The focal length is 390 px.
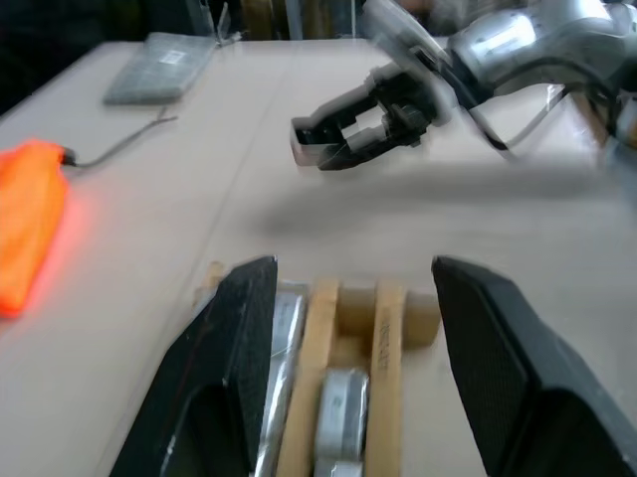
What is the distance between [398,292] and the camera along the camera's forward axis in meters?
0.260

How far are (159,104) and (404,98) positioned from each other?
377 millimetres

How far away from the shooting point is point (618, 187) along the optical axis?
38.1 cm

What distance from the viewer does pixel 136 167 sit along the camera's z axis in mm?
445

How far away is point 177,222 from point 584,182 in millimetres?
402

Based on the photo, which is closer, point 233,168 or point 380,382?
point 380,382

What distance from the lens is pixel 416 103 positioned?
0.318 m

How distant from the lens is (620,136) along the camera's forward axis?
1.081 ft

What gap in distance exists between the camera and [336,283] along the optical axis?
271mm

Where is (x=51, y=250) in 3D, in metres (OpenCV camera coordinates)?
(-0.247, 0.008, 0.361)

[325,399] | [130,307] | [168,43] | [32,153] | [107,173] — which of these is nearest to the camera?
[325,399]

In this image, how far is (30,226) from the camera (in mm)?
338

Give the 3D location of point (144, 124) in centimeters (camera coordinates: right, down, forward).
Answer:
(-22.7, -15.4, 51.1)

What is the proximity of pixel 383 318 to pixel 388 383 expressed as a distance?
42 mm

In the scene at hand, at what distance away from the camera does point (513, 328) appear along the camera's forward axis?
0.220 feet

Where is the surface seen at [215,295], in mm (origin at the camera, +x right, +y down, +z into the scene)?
(-20, 10, 76)

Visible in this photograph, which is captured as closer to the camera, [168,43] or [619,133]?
[619,133]

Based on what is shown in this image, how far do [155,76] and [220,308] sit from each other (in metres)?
0.583

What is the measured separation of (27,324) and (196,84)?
0.412 meters

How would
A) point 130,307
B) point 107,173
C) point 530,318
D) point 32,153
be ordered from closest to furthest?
point 530,318 → point 130,307 → point 32,153 → point 107,173

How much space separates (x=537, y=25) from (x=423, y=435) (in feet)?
0.986

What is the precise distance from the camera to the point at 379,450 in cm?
19.9
